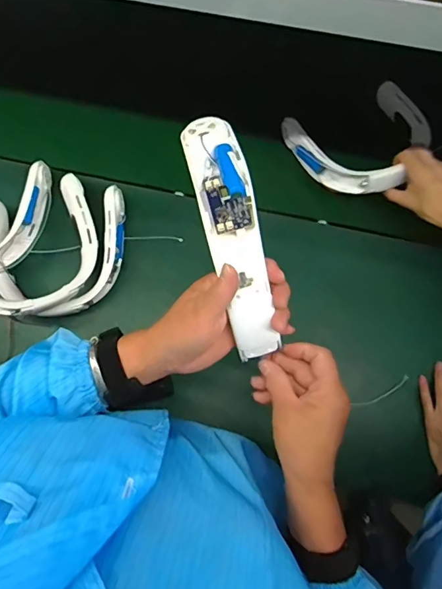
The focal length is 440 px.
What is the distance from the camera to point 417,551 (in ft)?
1.835

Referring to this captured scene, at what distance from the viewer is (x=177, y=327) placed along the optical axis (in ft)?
1.269

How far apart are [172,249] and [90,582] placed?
0.549 m

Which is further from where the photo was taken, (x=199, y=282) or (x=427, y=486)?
(x=427, y=486)

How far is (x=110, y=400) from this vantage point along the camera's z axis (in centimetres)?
41.8

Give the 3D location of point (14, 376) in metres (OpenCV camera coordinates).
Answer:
(-0.188, 0.073, 0.404)

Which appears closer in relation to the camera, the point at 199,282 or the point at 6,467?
the point at 6,467

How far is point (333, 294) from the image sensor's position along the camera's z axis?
70.4 centimetres

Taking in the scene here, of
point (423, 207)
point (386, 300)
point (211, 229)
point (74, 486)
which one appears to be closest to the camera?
point (74, 486)

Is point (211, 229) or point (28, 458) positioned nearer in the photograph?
point (28, 458)

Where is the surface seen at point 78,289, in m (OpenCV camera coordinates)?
(-0.220, -0.009, 0.679)

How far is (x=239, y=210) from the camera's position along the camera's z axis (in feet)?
1.246

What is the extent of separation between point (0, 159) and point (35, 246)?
0.190 m

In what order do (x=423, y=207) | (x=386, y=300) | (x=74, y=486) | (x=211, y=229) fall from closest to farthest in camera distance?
(x=74, y=486)
(x=211, y=229)
(x=423, y=207)
(x=386, y=300)

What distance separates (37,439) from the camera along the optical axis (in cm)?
30.1

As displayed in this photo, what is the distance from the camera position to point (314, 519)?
382mm

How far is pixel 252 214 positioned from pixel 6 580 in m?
0.288

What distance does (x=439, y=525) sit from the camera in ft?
1.808

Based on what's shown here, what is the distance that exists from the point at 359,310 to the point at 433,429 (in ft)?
0.642

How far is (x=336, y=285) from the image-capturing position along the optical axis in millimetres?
706

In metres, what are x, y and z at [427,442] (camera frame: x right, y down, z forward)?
(0.300, 0.214, 0.654)

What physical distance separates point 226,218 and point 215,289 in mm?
63

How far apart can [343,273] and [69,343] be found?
457 millimetres
